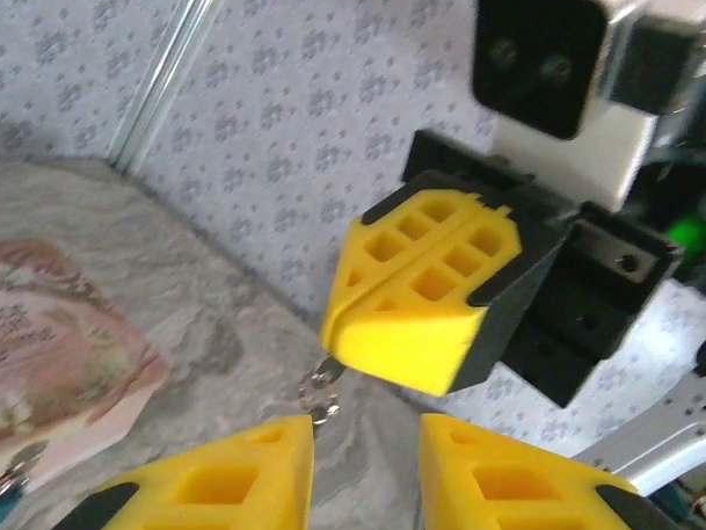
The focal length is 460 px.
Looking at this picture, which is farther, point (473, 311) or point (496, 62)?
point (496, 62)

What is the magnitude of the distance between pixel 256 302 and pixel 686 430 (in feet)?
1.82

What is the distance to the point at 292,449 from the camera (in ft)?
0.24

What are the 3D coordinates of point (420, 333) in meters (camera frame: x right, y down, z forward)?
(0.018, 0.018, 0.120)

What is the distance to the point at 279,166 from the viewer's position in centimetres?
77.2

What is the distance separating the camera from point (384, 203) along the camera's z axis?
0.15 meters

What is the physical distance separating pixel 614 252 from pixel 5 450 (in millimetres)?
325

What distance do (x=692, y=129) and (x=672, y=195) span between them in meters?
0.04

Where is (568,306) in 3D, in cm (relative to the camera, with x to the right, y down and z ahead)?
(7.6, 1.5, 15.7)

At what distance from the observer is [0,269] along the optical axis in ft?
1.17

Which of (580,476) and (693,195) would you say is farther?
(693,195)

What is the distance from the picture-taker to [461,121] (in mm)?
685

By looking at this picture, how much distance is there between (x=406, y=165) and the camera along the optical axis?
7.42 inches

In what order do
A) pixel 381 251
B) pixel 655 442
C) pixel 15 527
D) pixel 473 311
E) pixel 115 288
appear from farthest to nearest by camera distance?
pixel 115 288 → pixel 655 442 → pixel 15 527 → pixel 381 251 → pixel 473 311

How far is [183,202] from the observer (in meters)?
0.83

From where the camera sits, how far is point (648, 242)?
143 mm

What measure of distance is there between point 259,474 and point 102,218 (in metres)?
0.68

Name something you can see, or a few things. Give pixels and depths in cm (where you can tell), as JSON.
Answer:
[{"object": "pink floral box", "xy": [52, 361], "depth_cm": 32.1}, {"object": "small metal key", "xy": [320, 398]}]
